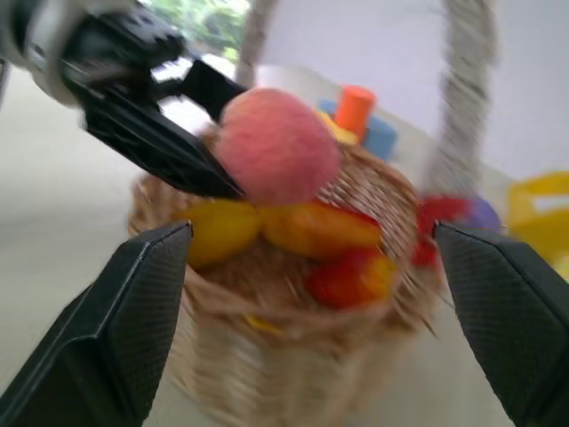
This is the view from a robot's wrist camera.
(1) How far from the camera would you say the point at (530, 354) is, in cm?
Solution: 6.3 cm
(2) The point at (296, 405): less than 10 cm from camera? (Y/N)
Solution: N
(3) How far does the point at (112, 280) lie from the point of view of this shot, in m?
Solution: 0.066 m
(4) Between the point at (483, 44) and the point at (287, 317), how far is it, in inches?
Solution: 4.7 in
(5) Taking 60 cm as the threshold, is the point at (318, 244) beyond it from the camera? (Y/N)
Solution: N
